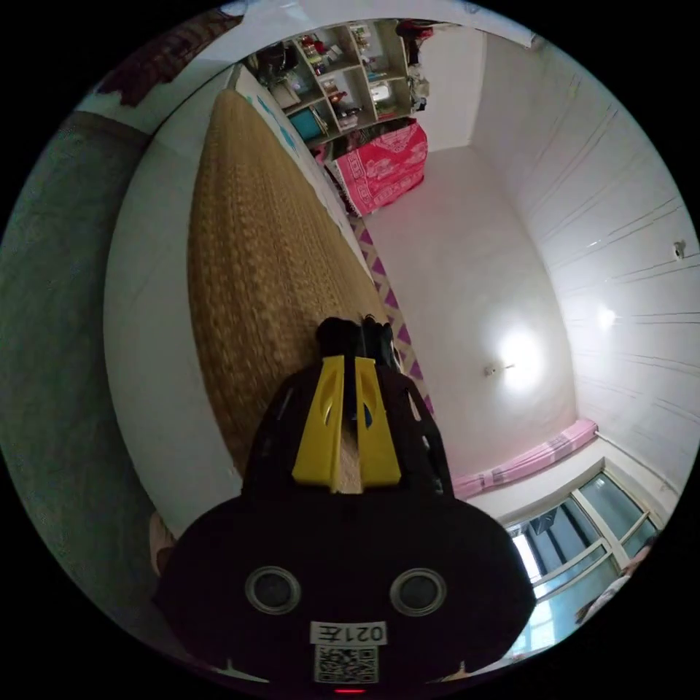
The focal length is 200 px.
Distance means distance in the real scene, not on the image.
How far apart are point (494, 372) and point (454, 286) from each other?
911mm

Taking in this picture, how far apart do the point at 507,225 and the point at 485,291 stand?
760mm

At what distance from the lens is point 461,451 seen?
181.0 cm

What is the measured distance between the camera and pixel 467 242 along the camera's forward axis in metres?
1.606

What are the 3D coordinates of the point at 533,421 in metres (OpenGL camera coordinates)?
(1.852, -0.671, -1.561)

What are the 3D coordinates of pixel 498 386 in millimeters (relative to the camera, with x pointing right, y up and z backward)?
(1411, -287, -1700)

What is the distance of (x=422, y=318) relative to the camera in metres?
1.859

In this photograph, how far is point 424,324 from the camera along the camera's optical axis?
1.861m

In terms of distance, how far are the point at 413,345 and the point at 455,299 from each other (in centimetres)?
60.4

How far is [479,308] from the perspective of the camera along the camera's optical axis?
66.38 inches

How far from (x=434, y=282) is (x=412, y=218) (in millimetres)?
693

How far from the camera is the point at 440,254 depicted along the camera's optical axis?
1713mm

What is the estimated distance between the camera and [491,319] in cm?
166.5

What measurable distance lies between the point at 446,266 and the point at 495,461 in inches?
80.06

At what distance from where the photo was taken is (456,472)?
1815 millimetres

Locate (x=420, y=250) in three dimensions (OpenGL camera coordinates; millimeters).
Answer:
(640, 1018, -1762)

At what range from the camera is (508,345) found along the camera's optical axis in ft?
5.373

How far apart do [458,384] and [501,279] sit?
1101 millimetres
